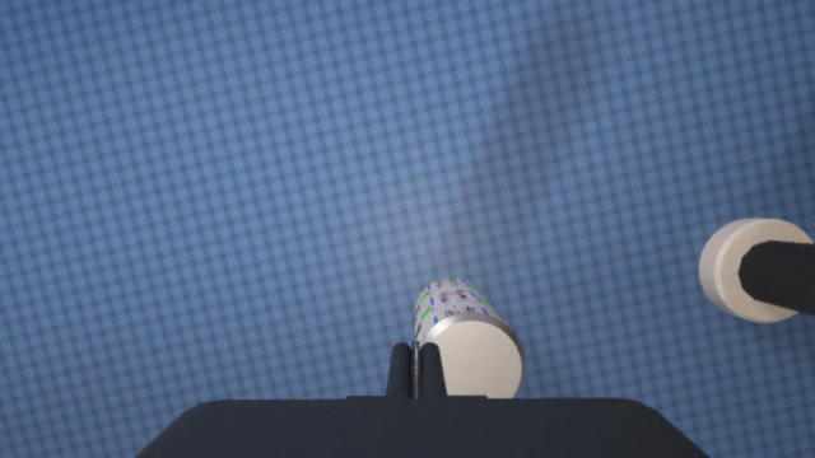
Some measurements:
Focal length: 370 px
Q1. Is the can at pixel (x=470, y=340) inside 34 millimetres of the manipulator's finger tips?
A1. No

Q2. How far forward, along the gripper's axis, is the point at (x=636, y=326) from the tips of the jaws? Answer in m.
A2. 0.180 metres

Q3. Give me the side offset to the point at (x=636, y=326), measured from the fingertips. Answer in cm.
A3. 20.2 centimetres to the right

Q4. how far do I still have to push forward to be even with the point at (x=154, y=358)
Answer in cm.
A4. 17.8 centimetres

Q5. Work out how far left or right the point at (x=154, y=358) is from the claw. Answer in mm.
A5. 244 millimetres to the left

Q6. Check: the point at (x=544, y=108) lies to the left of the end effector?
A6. No

